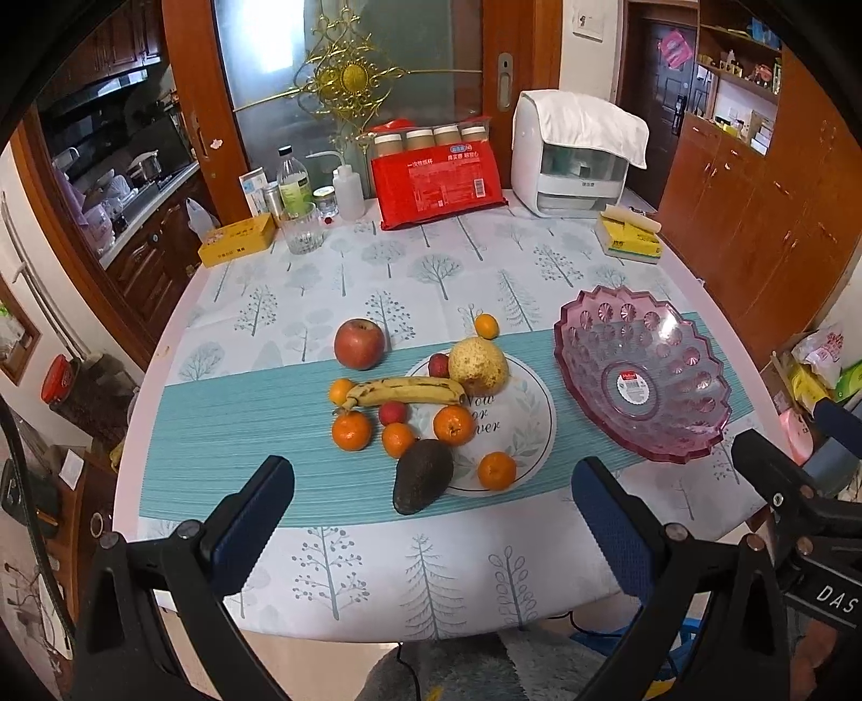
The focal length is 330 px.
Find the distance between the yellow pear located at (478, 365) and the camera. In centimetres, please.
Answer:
Looks like 35.8 cm.
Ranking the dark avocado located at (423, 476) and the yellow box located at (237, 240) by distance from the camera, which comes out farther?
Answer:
The yellow box, I'd say.
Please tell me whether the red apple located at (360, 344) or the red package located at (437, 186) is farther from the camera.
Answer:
My answer is the red package.
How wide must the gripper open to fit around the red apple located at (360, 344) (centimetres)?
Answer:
6.8 cm wide.
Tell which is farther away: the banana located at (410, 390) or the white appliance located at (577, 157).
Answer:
That would be the white appliance.
